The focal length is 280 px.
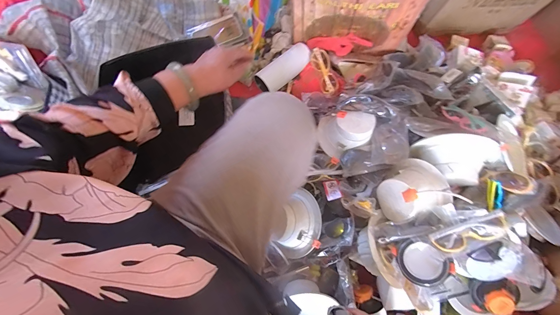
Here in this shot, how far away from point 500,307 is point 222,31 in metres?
1.036

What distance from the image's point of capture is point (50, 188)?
22.6cm

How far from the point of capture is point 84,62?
87.3 centimetres

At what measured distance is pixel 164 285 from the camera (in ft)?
0.734

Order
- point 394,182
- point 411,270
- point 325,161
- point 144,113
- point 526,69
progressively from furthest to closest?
point 526,69 > point 325,161 > point 394,182 > point 411,270 > point 144,113

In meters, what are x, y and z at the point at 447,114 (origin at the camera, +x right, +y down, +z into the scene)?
(0.433, -0.111, 0.715)

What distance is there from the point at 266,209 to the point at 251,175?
5.7cm

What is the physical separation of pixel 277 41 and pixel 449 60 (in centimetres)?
54.3

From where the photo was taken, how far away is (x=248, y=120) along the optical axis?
1.294 feet

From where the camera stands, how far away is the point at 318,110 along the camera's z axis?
2.693 ft

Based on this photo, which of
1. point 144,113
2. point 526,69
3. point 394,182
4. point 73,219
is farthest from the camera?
point 526,69

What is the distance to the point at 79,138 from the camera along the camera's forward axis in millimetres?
337

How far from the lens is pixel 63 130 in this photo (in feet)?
1.080

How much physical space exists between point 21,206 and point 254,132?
25.2 centimetres

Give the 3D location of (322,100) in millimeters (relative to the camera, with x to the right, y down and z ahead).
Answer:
(123, -166, 803)

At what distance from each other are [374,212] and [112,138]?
0.520 meters

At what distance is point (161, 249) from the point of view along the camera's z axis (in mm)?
248

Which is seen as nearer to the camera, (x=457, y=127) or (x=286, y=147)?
(x=286, y=147)

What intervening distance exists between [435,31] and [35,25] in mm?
1252

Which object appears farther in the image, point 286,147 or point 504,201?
point 504,201

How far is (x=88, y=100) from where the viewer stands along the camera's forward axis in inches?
14.04

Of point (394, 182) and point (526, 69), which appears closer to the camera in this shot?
point (394, 182)

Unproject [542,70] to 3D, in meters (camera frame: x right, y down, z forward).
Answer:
(0.970, -0.321, 1.024)
